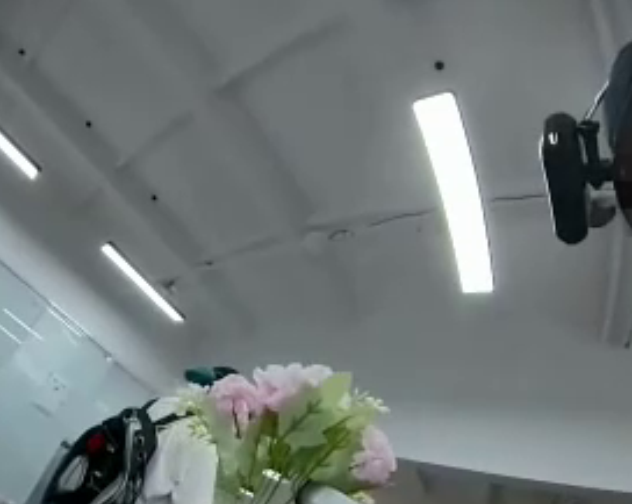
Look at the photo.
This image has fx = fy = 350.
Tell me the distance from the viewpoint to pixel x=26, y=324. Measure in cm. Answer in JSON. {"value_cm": 325}
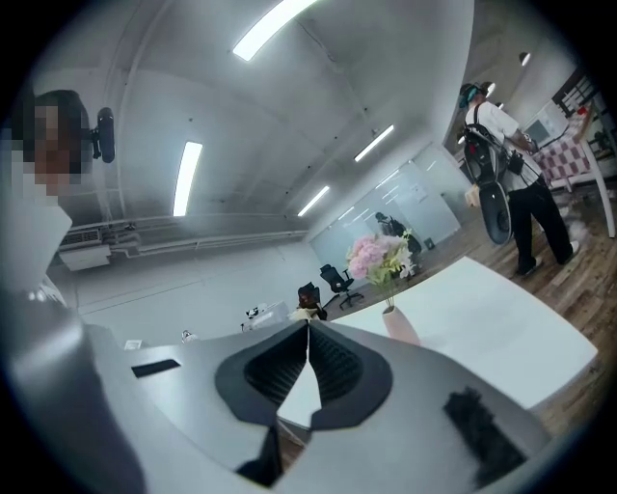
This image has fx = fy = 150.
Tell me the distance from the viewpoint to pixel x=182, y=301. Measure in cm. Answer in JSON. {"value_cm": 219}
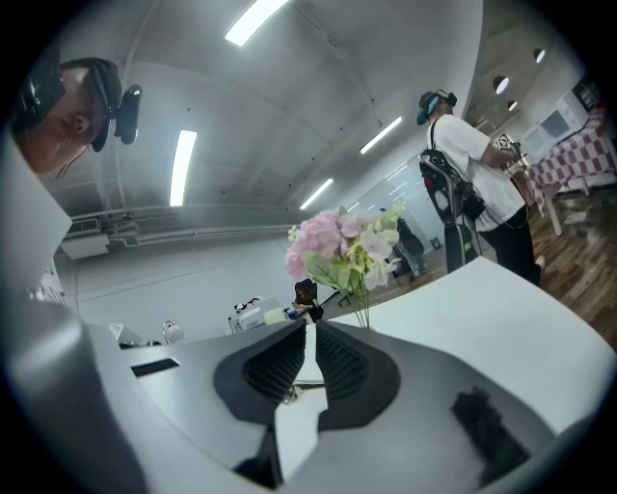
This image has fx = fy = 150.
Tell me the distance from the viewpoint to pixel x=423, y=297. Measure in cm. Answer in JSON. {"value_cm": 39}
